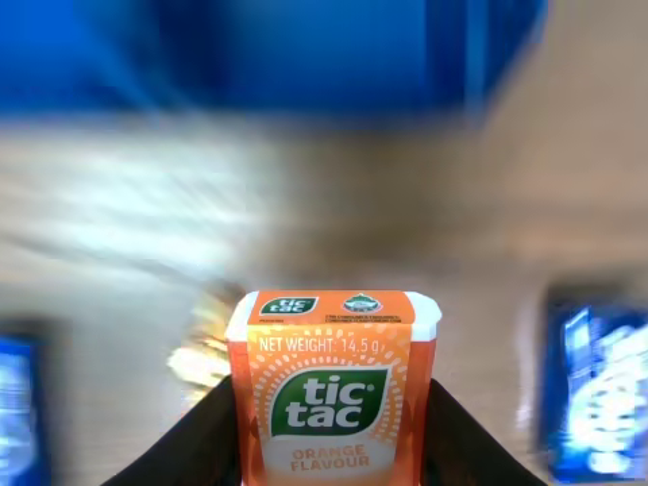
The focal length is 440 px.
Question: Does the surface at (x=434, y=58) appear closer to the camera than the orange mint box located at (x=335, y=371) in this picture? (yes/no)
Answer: No.

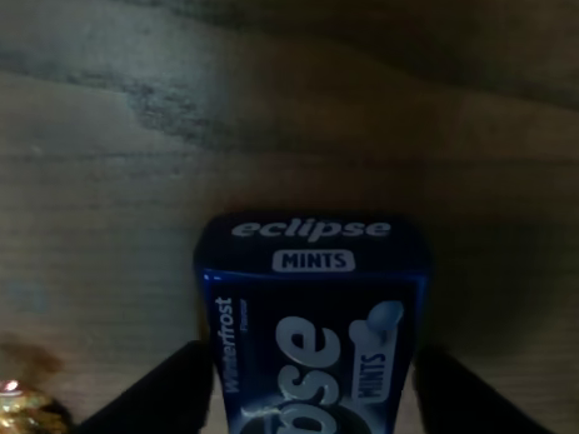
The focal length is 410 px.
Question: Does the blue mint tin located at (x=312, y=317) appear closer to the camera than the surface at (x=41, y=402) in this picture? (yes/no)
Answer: Yes.

